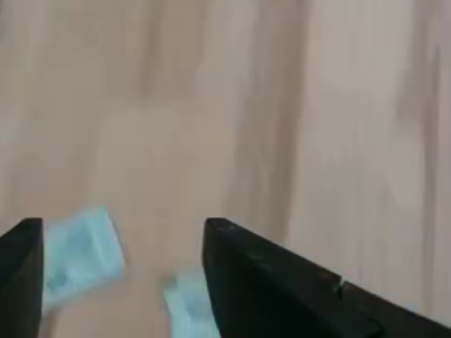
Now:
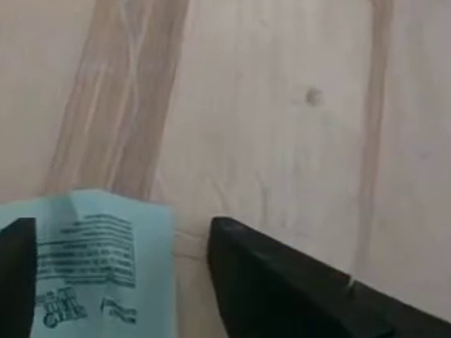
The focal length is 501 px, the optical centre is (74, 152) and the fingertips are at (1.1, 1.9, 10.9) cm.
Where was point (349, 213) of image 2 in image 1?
[416, 261]
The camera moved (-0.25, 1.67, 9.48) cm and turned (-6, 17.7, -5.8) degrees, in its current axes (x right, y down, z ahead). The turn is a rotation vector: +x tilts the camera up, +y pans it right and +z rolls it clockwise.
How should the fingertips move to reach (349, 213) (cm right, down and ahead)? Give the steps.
In image 1: (416, 261)
Lens distortion: small
With the camera's turn undone = (416, 261) rotated by (6, -17.7, 5.8) degrees = (212, 218)
Disparity in x = 212 - 349 = -137 px
Pixels from centre = 212 - 74 = 138 px
Depth = (focal length × move right - pixels from centre × move ahead) / disparity = (501 × (-0.25) - 138 × 9.48) / (-137) = (-125.25 - 1308.24) / (-137) = -1433.49 / (-137) = 10.5 cm
Right of the camera = (x - centre x) × depth / focal length = (349 - 74) × 10.5 / 501 = 5.8 cm
Down from the camera = (y - centre y) × depth / focal length = (213 - 152) × 10.5 / 501 = 1.3 cm
From the fingertips = (right, down, depth) - fingertips = (5.8, 1.3, 10.5) - (1.1, 1.9, 10.9) = (4.7, -0.6, -0.4) cm
Between the fingers? maybe
